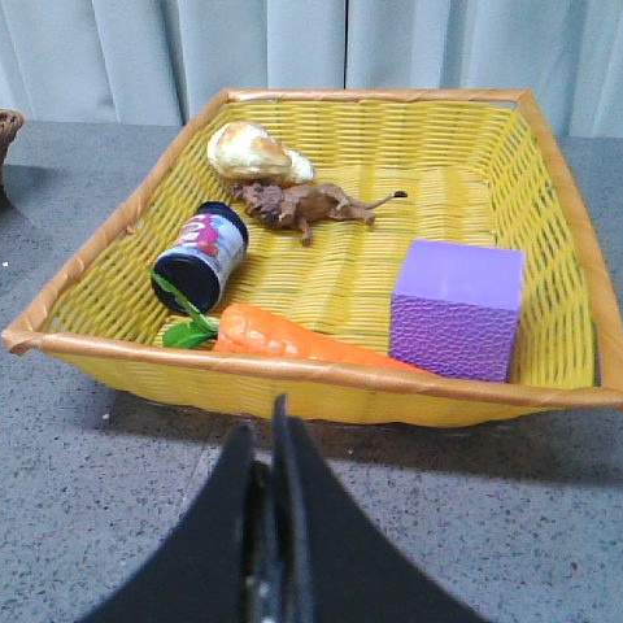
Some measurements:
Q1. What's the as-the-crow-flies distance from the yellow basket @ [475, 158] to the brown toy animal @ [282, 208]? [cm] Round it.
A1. 20 cm

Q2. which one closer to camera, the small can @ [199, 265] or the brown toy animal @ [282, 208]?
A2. the small can

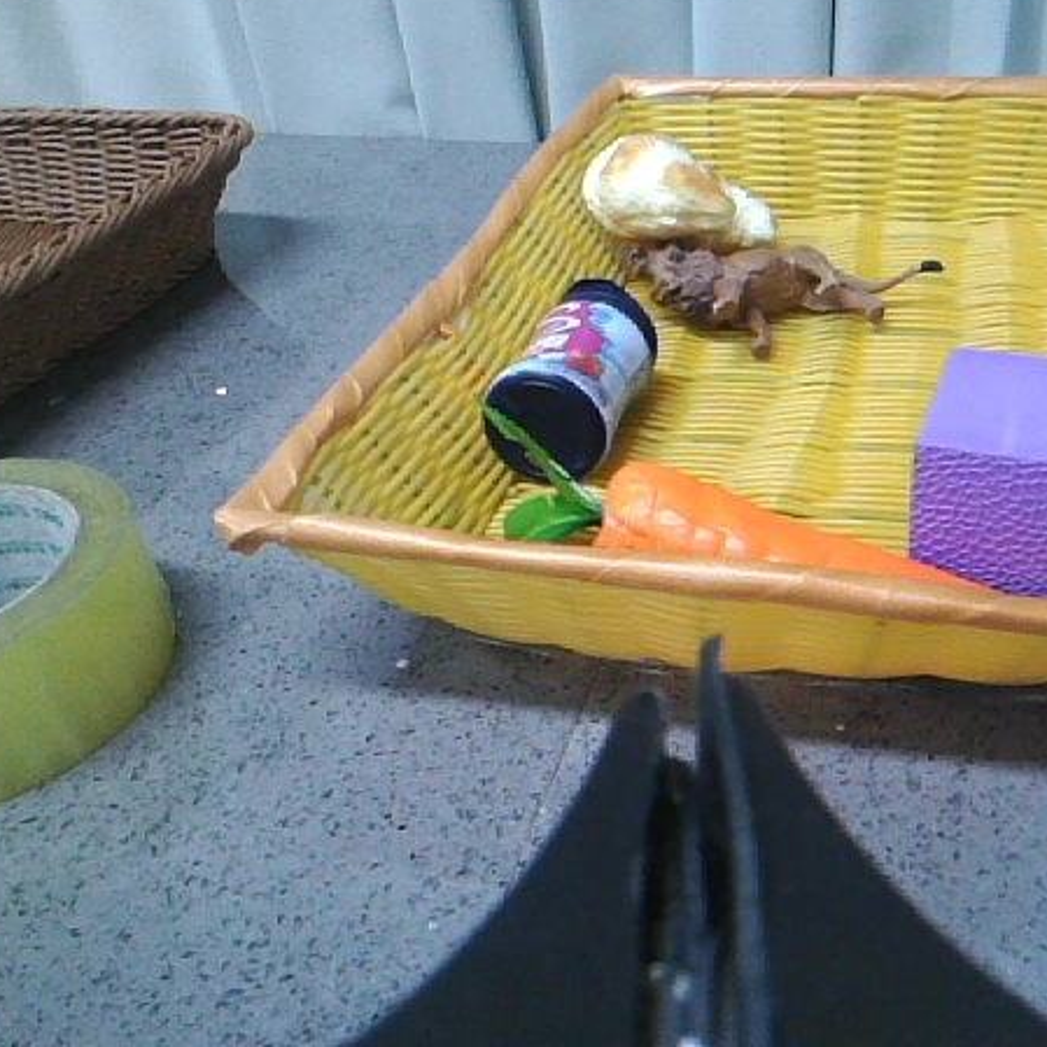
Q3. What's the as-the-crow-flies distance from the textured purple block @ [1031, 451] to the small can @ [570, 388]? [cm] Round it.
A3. 16 cm

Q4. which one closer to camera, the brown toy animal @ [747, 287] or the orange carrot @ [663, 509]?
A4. the orange carrot

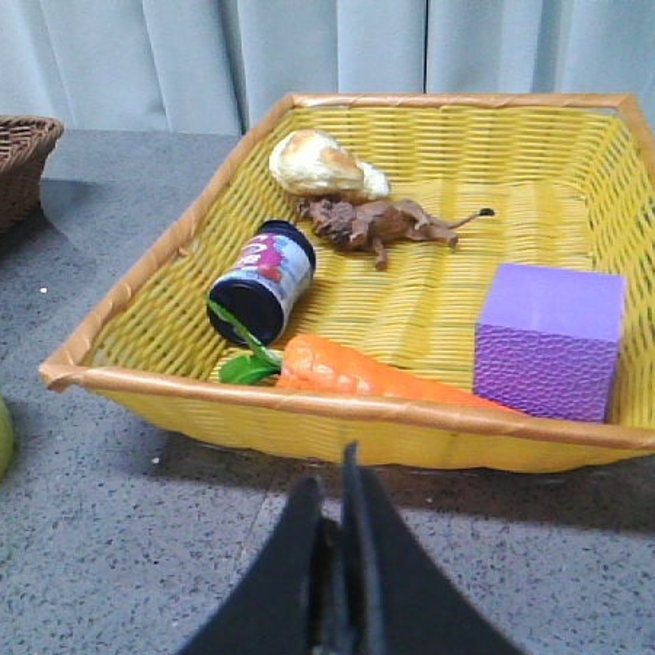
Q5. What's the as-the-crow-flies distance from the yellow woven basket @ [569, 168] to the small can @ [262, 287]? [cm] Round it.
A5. 31 cm

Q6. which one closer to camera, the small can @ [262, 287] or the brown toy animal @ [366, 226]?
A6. the small can

